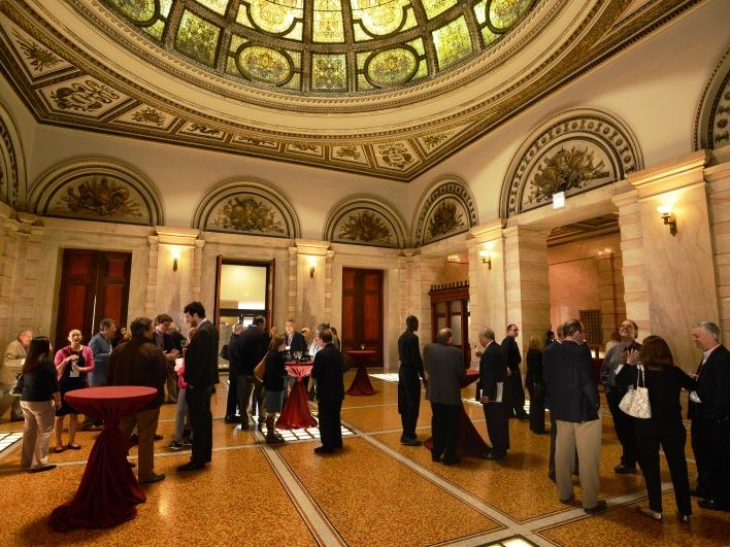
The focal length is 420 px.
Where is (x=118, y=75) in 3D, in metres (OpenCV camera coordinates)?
(-5.34, -4.29, 9.08)

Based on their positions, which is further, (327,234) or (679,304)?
(327,234)

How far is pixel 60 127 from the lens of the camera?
1082 centimetres

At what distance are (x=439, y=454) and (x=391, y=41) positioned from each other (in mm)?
10357

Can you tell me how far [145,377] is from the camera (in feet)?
13.8

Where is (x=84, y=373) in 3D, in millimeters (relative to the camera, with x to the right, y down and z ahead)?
(-3732, 1329, 5575)

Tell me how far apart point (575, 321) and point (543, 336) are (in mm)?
6469

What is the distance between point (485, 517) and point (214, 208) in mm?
11312

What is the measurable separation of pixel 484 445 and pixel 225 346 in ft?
17.3

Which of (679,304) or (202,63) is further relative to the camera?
(202,63)

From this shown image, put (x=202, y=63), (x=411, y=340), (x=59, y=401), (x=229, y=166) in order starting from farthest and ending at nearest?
(x=229, y=166) > (x=202, y=63) > (x=411, y=340) > (x=59, y=401)

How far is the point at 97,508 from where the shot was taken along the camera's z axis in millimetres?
3275

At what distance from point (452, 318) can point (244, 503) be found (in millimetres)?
10342

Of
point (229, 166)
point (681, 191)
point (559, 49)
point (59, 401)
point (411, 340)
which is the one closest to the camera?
point (59, 401)

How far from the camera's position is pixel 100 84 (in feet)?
31.1

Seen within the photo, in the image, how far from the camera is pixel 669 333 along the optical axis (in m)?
6.70

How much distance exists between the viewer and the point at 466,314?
41.3 ft

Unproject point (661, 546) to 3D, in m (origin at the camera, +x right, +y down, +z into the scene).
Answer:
(2.10, 1.93, 2.92)

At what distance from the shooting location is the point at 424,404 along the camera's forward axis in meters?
8.12

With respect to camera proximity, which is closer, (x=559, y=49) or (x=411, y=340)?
(x=411, y=340)

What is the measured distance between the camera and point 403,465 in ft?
15.2

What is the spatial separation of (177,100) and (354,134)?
4517 millimetres

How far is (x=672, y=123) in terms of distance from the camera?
276 inches
